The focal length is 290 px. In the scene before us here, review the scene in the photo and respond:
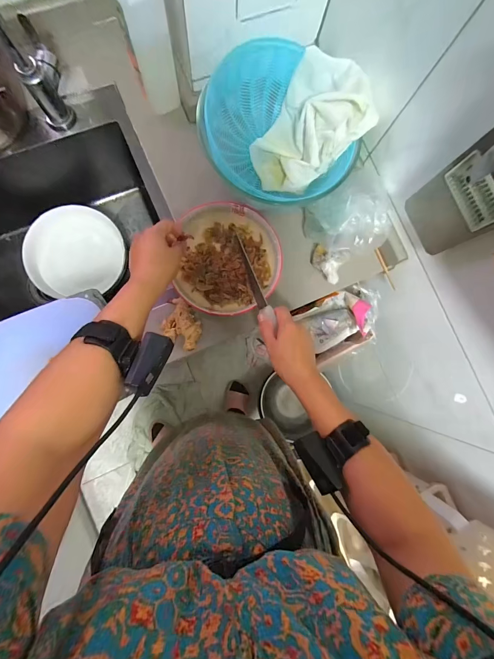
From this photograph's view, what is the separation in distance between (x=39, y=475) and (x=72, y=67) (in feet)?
2.567

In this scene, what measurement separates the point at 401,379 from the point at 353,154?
55.8cm

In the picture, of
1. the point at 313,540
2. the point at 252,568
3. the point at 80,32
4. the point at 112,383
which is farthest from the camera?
the point at 80,32

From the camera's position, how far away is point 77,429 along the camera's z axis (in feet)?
0.883

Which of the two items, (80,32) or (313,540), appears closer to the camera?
(313,540)

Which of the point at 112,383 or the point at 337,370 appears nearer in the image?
the point at 112,383

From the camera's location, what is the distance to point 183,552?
28.2 cm

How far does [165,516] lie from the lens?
0.321 m

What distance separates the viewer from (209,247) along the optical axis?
0.536 meters

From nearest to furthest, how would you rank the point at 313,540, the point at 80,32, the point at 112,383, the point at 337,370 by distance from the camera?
the point at 112,383 < the point at 313,540 < the point at 80,32 < the point at 337,370

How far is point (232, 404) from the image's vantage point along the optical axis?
1.296 metres

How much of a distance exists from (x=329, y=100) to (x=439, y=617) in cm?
63.7

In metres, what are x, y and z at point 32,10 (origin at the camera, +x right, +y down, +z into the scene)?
(-0.384, -0.570, 0.522)

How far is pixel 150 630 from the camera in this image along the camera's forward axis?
200mm

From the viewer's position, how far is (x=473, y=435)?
0.590 meters

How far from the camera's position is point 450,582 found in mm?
251

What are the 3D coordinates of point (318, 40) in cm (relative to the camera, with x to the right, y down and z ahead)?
(12.9, -52.0, 52.5)

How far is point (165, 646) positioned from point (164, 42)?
72.3 cm

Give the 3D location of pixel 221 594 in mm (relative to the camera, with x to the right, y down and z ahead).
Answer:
(-20, 200, 220)

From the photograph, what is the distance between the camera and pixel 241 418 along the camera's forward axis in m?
0.820

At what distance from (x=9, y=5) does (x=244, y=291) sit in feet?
2.072

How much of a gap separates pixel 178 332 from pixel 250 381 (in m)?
0.810

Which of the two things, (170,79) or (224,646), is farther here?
(170,79)
